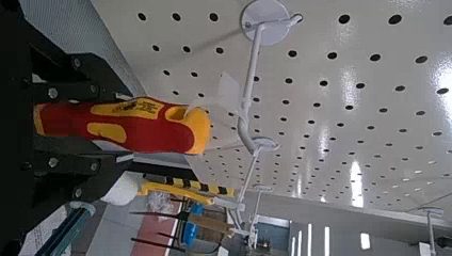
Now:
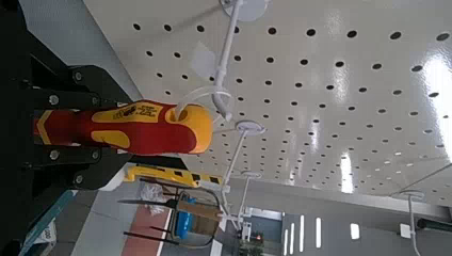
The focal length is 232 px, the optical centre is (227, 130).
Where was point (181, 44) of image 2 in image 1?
[199, 64]
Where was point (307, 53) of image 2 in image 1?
[327, 75]
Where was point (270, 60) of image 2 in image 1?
[288, 81]
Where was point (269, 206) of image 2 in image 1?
[276, 214]
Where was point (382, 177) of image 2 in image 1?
[399, 194]
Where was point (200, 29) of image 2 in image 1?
[220, 51]
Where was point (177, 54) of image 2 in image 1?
[194, 74]
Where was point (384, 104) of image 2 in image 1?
[405, 124]
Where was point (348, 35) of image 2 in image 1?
[371, 59]
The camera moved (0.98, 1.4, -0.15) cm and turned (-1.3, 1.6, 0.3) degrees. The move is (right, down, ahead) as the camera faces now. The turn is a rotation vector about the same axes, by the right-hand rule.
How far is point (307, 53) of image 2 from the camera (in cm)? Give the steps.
Match in image 1: (327, 75)
Lens distortion: small
Corrected for the turn = (327, 75) rotated by (1.3, -1.6, -0.3) degrees = (320, 70)
Shift in y = 70 - 53 = 17 px
Pixels from centre = 70 - 130 = -60 px
Depth = (focal length * move down - pixels from centre * move ahead) / shift = (232 * 1.4 - (-60) * (-0.15)) / 17 = (324.8 - 9) / 17 = 315.8 / 17 = 18.6 cm
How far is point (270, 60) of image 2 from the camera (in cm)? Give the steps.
Match in image 1: (288, 81)
Lens distortion: small
Corrected for the turn = (288, 81) rotated by (1.3, -1.6, -0.3) degrees = (281, 76)
Shift in y = 76 - 60 = 16 px
Pixels from centre = 76 - 130 = -54 px
Depth = (focal length * move down - pixels from centre * move ahead) / shift = (232 * 1.4 - (-54) * (-0.15)) / 16 = (324.8 - 8.1) / 16 = 316.7 / 16 = 19.8 cm
